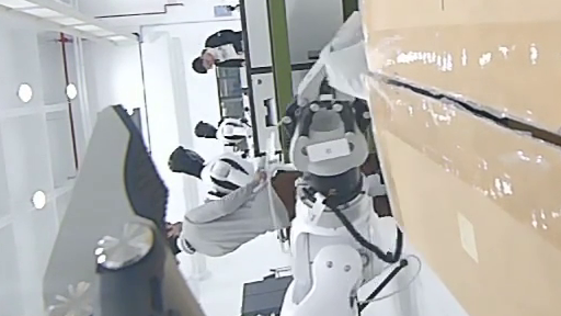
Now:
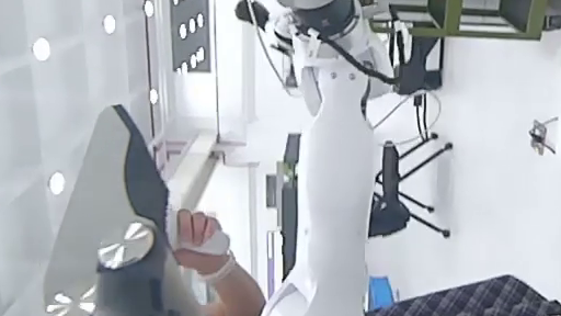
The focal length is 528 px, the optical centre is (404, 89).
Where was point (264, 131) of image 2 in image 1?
[218, 286]
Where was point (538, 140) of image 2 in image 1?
hidden
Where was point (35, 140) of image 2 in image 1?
out of view
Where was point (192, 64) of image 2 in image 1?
hidden
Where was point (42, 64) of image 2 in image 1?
out of view
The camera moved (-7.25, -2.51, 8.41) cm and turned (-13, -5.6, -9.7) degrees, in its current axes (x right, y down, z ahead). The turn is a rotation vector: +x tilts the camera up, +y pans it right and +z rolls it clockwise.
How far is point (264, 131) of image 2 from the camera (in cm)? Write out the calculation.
Same point in image 1: (218, 286)
Lens distortion: small
Without the rotation = (218, 286) rotated by (13, 5.6, 9.7) degrees = (263, 128)
Parallax in y = 128 - 131 = -3 px, too small to triangulate
Depth by eye: about 606.5 cm
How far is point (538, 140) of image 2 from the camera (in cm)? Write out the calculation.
Same point in image 1: hidden, so can't triangulate
Depth by eye: about 200.8 cm
